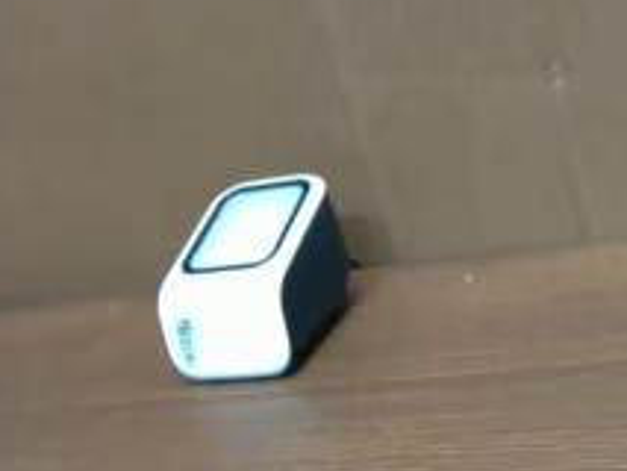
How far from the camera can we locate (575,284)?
58.0cm

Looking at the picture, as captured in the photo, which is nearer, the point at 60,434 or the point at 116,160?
the point at 60,434

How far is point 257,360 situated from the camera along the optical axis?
1.949 feet

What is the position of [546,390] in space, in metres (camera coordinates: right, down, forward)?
(0.120, 0.080, 0.478)

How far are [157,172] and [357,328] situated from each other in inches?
9.34

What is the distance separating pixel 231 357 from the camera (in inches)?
23.67

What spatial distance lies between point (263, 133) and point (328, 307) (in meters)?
0.154

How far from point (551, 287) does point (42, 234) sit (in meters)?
0.462

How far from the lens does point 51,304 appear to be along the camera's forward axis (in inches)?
34.62

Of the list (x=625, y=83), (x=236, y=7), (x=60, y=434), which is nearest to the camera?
(x=625, y=83)

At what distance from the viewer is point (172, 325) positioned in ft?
2.022

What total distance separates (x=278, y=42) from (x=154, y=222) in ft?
0.652

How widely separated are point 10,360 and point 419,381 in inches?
14.82

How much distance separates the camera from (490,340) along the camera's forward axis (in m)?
0.550

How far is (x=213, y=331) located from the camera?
0.601 metres

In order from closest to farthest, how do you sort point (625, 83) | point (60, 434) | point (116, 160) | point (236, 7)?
point (625, 83) < point (60, 434) < point (236, 7) < point (116, 160)

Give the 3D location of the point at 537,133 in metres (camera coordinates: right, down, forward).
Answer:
(0.148, -0.068, 0.621)

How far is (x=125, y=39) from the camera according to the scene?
2.427 ft

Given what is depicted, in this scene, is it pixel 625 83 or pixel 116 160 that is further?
pixel 116 160

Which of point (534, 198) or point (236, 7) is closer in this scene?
point (534, 198)

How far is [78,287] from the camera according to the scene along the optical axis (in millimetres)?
874

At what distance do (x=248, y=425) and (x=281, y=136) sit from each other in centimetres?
23.9

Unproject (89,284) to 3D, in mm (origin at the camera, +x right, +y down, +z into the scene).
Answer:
(-182, 43, 867)
